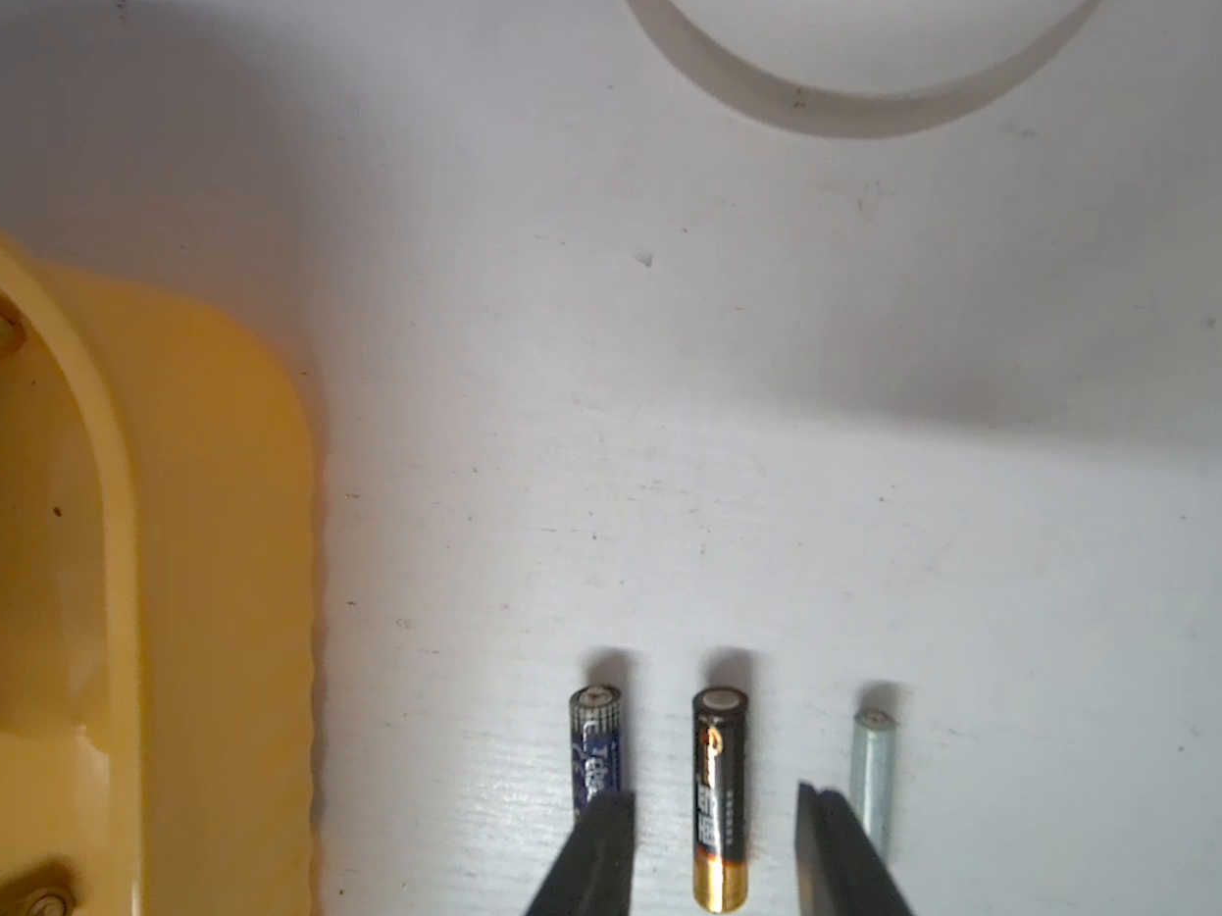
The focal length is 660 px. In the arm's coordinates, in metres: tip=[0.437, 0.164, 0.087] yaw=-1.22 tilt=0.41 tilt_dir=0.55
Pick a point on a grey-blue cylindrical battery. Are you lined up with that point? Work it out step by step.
Grey-blue cylindrical battery: at (598, 701)
Spot straight below the gripper: (732, 642)
Error right in the image ≈ -0.033 m
Error up in the image ≈ -0.012 m
Image right, in the arm's axes = (cos(yaw), sin(yaw)) = (cos(-1.22), sin(-1.22)) = (0.344, -0.939)
Image up, in the arm's axes = (-sin(yaw), cos(yaw)) = (0.939, 0.344)
Move = error right × image right + error up × image up = -0.033 × (0.344, -0.939) + (-0.012) × (0.939, 0.344) = (-0.023, 0.027) m
New position = tip + move = (0.437, 0.164) + (-0.023, 0.027) = (0.414, 0.191) m
Distance to move = √((-0.023)² + 0.027²) = 0.035 m
Lined up (within 0.02 m)? 0.035 ≥ 0.02, so no
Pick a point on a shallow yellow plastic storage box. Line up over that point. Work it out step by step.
Shallow yellow plastic storage box: at (42, 549)
Spot straight below the gripper: (732, 642)
Error right in the image ≈ -0.191 m
Error up in the image ≈ 0.018 m
Image right, in the arm's axes = (cos(yaw), sin(yaw)) = (cos(-1.22), sin(-1.22)) = (0.344, -0.939)
Image up, in the arm's axes = (-sin(yaw), cos(yaw)) = (0.939, 0.344)
Move = error right × image right + error up × image up = -0.191 × (0.344, -0.939) + 0.018 × (0.939, 0.344) = (-0.049, 0.186) m
New position = tip + move = (0.437, 0.164) + (-0.049, 0.186) = (0.388, 0.350) m
Distance to move = √((-0.049)² + 0.186²) = 0.192 m
Lined up already (within 0.02 m)? 0.192 ≥ 0.02, so no
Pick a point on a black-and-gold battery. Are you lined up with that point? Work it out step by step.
Black-and-gold battery: at (722, 701)
Spot straight below the gripper: (732, 642)
Error right in the image ≈ -0.002 m
Error up in the image ≈ -0.011 m
Image right, in the arm's axes = (cos(yaw), sin(yaw)) = (cos(-1.22), sin(-1.22)) = (0.344, -0.939)
Image up, in the arm's axes = (-sin(yaw), cos(yaw)) = (0.939, 0.344)
Move = error right × image right + error up × image up = -0.002 × (0.344, -0.939) + (-0.011) × (0.939, 0.344) = (-0.011, -0.002) m
New position = tip + move = (0.437, 0.164) + (-0.011, -0.002) = (0.426, 0.162) m
Distance to move = √((-0.011)² + (-0.002)²) = 0.011 m
Lined up (within 0.02 m)? 0.011 < 0.02, so yes
